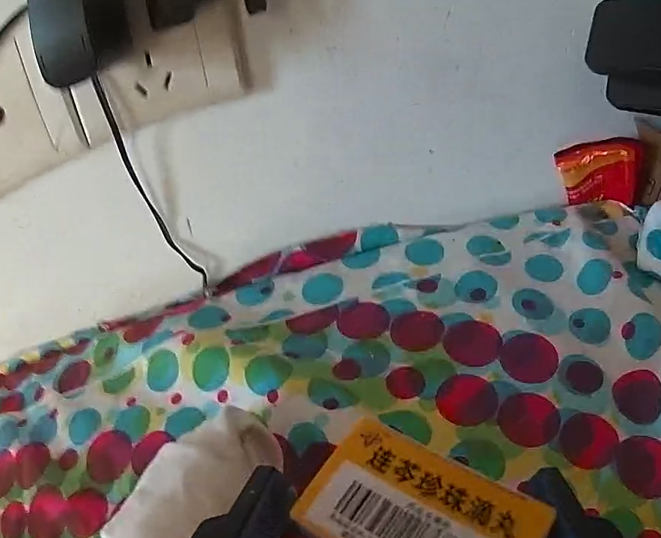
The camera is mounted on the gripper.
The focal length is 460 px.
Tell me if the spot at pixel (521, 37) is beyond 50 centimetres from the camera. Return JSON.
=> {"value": false}
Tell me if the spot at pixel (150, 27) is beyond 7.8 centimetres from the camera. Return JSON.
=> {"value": true}
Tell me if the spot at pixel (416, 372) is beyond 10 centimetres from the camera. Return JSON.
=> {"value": true}
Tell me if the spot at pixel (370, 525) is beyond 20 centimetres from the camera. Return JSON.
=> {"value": false}
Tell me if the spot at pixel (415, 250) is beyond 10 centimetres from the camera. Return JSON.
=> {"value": true}
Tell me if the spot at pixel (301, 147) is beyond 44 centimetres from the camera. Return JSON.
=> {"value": false}
